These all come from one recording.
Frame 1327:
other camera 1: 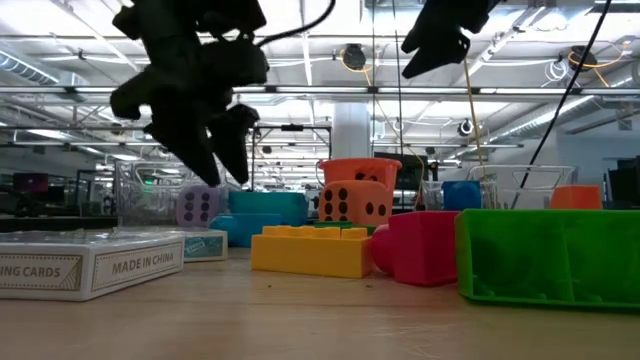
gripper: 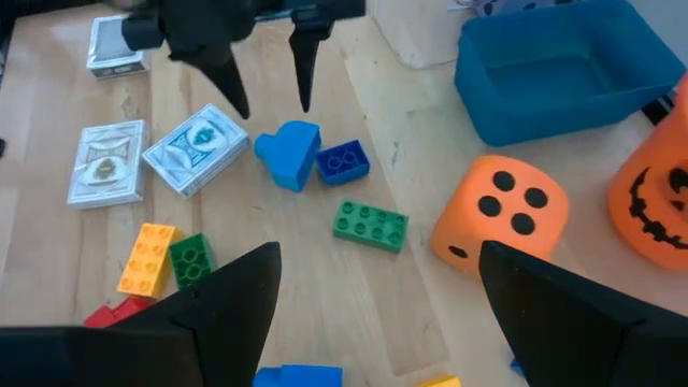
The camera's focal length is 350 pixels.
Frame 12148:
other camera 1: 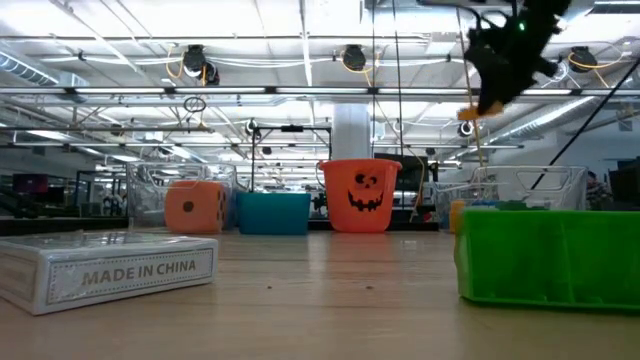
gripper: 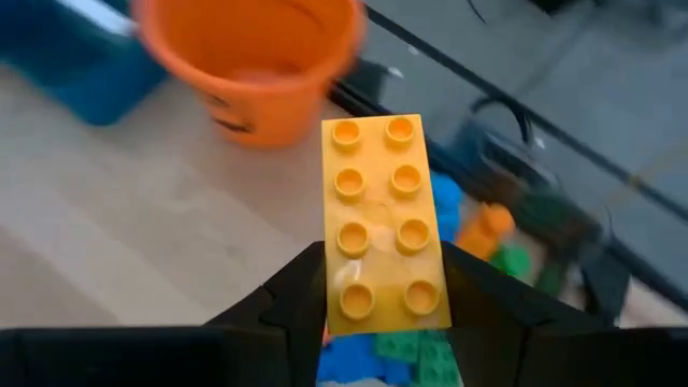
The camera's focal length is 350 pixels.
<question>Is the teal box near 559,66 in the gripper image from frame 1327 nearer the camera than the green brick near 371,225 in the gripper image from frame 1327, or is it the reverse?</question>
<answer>Pretty sure it's the green brick.</answer>
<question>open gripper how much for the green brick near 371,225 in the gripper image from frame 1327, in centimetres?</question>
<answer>Best guess: 3.5 cm.</answer>
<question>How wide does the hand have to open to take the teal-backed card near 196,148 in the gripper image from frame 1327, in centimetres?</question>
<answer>Probably around 9.1 cm.</answer>
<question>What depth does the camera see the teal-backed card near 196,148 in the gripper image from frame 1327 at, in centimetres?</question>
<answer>Roughly 35.6 cm.</answer>
